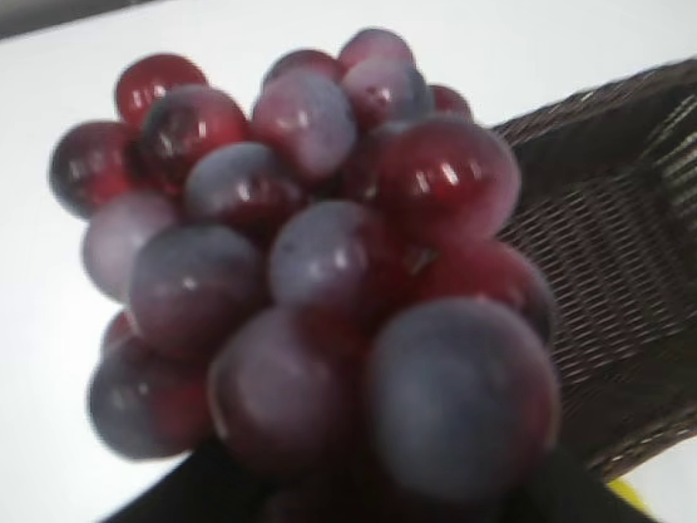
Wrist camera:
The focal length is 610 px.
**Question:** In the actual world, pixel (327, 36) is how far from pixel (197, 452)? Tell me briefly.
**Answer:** Estimated: 406 millimeters.

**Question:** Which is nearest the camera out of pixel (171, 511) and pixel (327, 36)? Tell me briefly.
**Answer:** Pixel (171, 511), it seems.

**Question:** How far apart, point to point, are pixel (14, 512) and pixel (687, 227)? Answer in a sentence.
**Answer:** I get 497 millimeters.

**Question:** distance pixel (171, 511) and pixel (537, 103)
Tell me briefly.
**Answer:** Estimated: 456 millimeters.

